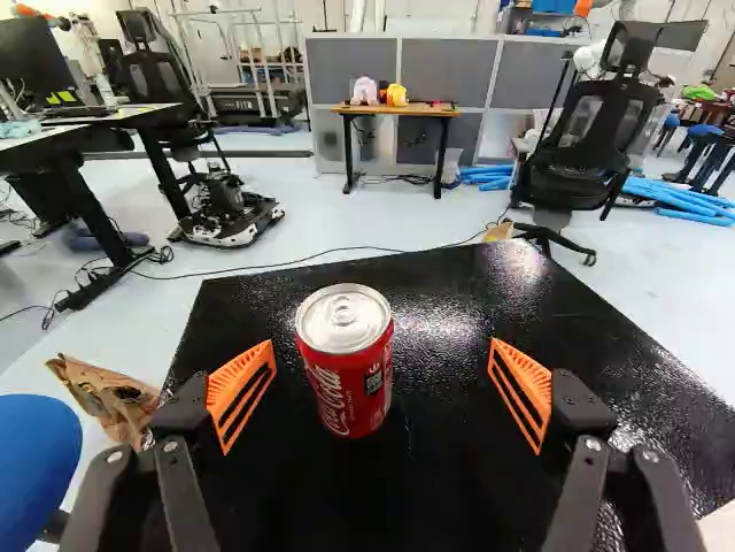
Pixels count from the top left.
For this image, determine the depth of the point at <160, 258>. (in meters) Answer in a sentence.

Seen from the camera, the point at <160, 258> lies at a depth of 1.743 m.

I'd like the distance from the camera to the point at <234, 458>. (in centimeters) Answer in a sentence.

The point at <234, 458> sits 19.6 cm from the camera.

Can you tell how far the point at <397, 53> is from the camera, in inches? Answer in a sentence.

The depth of the point at <397, 53> is 91.5 in.

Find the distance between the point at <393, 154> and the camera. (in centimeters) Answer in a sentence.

The point at <393, 154> appears at a camera distance of 283.8 cm.

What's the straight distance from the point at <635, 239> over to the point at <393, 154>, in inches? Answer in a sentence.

Between the point at <635, 239> and the point at <393, 154>, the distance is 87.1 in.

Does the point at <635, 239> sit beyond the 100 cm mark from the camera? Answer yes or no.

Yes.

